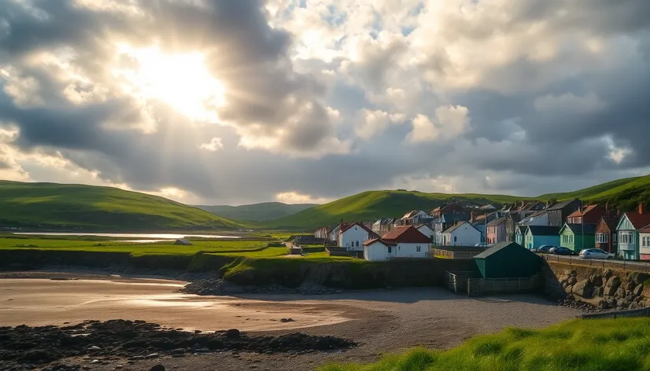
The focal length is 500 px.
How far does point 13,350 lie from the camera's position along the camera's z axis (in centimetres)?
2781

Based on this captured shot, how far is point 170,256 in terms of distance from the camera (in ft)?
243

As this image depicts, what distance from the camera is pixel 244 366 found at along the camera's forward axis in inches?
969

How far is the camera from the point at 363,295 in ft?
164

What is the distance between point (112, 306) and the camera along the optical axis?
142 feet

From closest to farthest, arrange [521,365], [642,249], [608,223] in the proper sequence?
[521,365]
[642,249]
[608,223]

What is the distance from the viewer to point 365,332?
32.2 metres

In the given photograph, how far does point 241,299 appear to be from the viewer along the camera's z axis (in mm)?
49531

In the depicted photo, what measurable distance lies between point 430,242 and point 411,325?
32.5m

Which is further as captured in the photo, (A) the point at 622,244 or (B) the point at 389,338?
(A) the point at 622,244

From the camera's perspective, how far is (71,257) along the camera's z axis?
7875 centimetres

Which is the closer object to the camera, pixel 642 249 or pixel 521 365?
pixel 521 365

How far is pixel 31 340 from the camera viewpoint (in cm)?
2962

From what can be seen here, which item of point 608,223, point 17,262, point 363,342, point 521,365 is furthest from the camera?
point 17,262

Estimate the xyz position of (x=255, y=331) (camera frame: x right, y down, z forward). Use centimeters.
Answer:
(-461, 966, 3284)

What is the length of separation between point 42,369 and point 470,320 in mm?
27011

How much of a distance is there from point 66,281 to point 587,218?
7150cm

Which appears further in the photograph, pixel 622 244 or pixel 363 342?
pixel 622 244

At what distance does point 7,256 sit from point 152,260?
23.2 m

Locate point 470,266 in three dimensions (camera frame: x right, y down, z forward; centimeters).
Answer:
(1620, 900, 5541)

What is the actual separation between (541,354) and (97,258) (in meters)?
76.3

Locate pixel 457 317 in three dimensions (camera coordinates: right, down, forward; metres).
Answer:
(9.96, 9.90, 37.28)

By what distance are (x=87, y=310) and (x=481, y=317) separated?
103 feet
